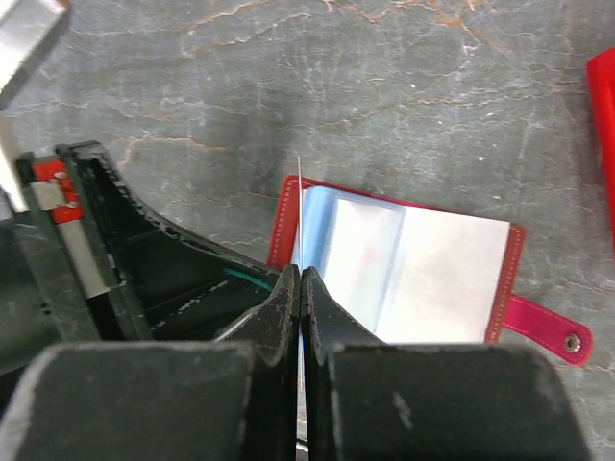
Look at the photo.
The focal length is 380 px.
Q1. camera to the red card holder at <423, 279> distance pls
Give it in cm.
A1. 23 cm

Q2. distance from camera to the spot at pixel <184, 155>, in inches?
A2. 11 in

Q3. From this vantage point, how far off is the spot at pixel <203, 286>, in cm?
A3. 18 cm

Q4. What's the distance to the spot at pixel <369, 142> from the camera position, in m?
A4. 0.25 m

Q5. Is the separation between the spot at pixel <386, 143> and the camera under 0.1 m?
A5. no

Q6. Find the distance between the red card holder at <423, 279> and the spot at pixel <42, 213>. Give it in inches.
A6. 8 in

